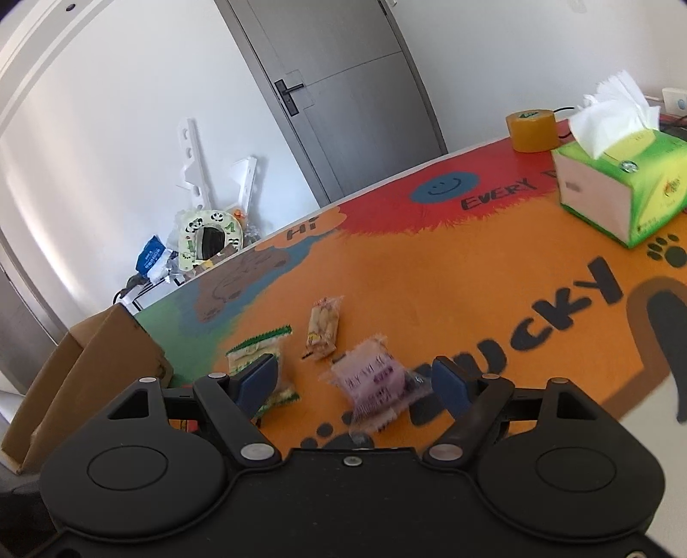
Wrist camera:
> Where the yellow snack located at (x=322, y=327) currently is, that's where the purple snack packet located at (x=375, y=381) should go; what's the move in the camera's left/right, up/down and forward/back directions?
Left 1.4 inches; up 0.8 inches; forward 2.8 inches.
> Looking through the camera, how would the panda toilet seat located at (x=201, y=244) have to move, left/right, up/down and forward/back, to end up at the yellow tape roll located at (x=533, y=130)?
Right 42.4 inches; up 0.2 inches; back 49.0 inches.
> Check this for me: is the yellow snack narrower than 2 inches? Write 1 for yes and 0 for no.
1
